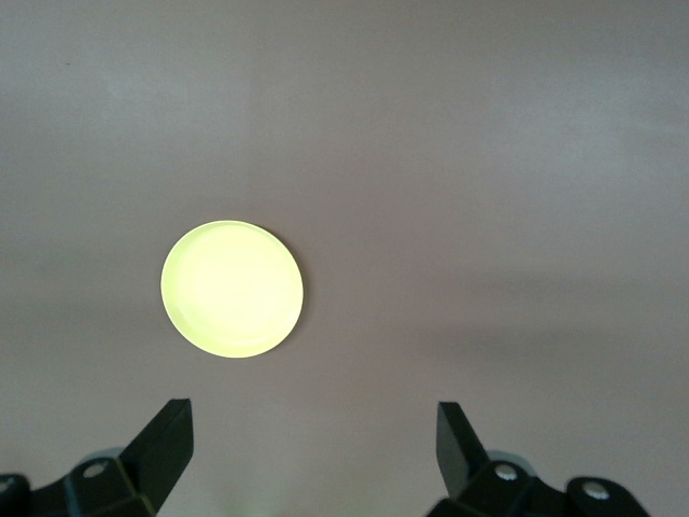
The z-distance from the camera to point (139, 299) is 56.1 cm.
From the viewpoint of this photo, point (531, 442) is 59.4 cm away.
The distance from point (451, 207) to point (309, 297) is 21.9 cm.
In the depth comparison of point (410, 493) and point (517, 50), the closer one is point (517, 50).
The estimated distance from point (531, 442) to point (139, 299) is 58.5 cm.
The distance from the camera to point (451, 207) is 53.2 cm.
As far as I can tell, point (336, 172) is 52.5 cm from the camera.
